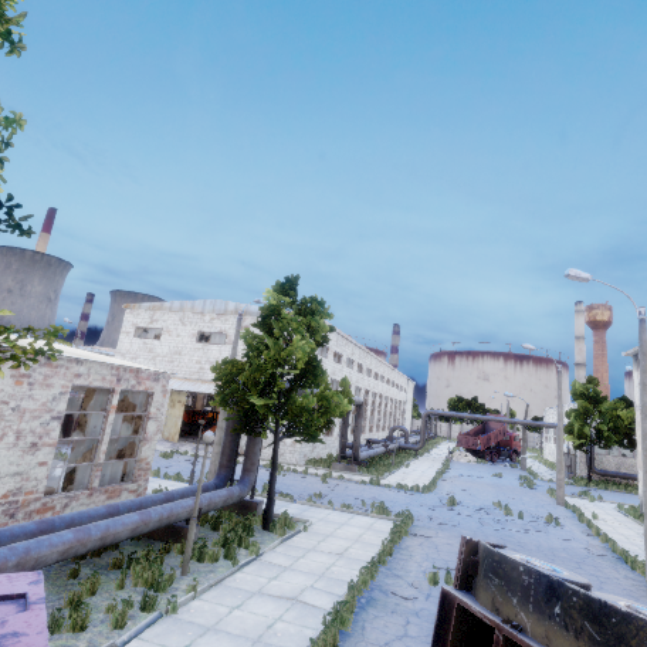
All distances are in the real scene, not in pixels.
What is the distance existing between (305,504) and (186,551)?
1010 cm

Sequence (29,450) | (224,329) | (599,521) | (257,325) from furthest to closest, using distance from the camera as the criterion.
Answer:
(224,329)
(599,521)
(257,325)
(29,450)

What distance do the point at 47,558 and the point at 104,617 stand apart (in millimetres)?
1618

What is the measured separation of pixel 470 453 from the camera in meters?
56.8

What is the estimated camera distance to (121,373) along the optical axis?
15713mm

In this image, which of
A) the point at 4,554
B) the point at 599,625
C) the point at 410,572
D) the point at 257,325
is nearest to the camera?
the point at 599,625

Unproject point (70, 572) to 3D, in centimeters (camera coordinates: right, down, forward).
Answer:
(-578, 567, 1124)

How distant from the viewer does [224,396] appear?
16257 millimetres

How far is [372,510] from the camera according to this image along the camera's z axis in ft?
68.0

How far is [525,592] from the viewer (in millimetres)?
5592

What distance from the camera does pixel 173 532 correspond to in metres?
14.4

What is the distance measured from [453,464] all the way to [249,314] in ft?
89.3

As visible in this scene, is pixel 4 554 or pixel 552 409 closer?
pixel 4 554

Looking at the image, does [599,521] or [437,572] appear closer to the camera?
[437,572]

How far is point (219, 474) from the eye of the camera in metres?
18.2

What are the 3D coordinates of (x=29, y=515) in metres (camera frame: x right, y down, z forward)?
(-7.84, 5.09, 13.06)

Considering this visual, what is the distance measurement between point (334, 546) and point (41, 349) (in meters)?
13.2

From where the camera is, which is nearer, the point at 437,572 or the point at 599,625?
the point at 599,625

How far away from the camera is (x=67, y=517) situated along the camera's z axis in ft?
37.8

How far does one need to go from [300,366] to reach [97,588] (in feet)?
27.0

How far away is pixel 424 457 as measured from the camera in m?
53.1

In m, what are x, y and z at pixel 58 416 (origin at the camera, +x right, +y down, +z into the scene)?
(-7.49, 2.59, 13.61)

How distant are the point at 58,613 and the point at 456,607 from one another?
7.16 metres
